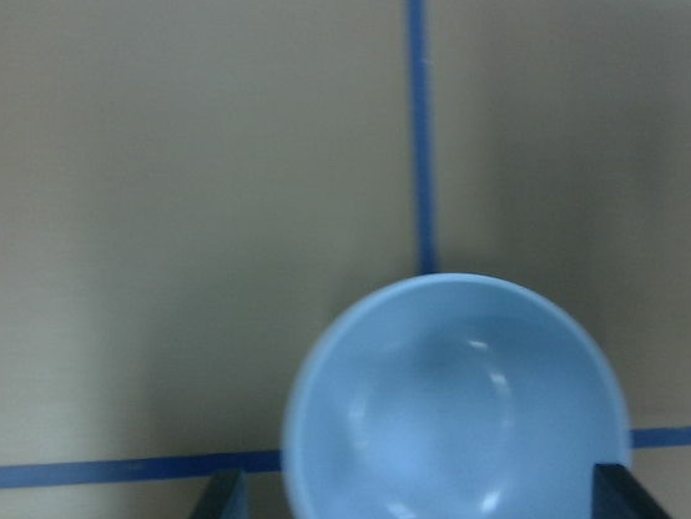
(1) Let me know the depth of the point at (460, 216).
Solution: That's 0.287 metres.
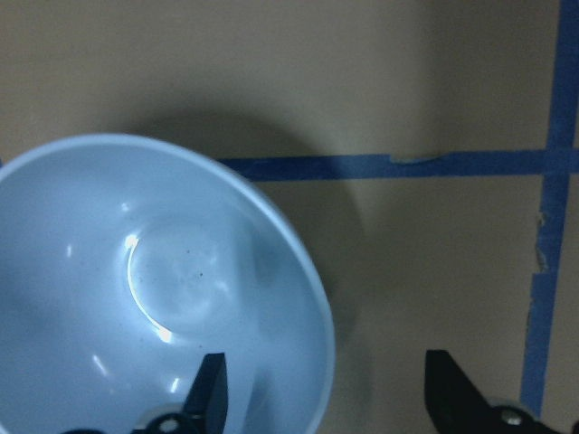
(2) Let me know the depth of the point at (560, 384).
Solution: That's 0.188 metres.
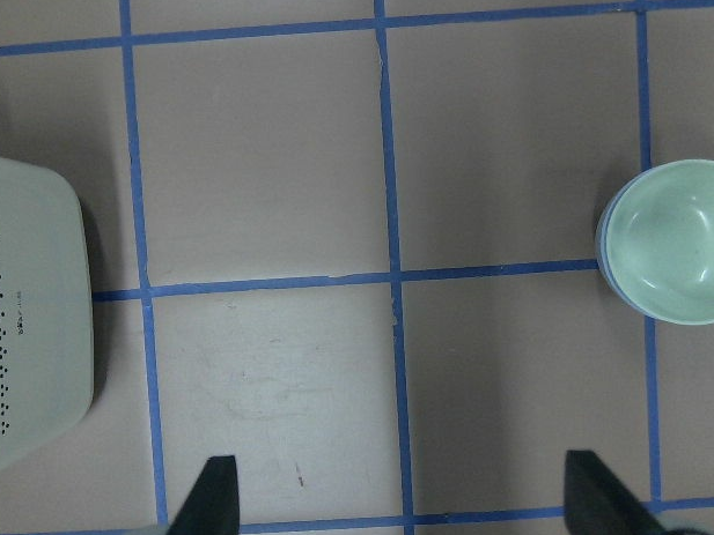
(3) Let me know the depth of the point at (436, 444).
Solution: That's 0.518 metres.
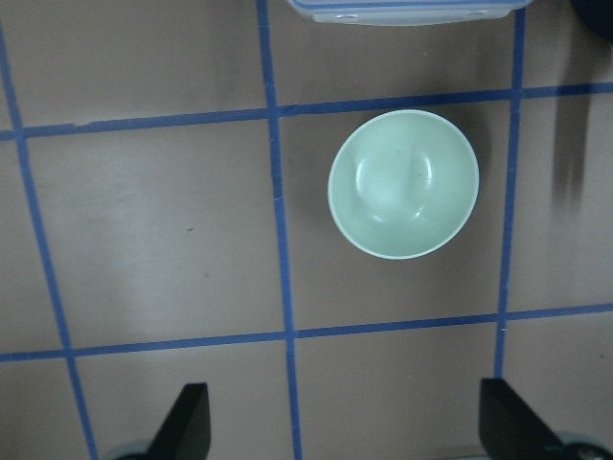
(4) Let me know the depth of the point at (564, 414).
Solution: That's 0.534 metres.
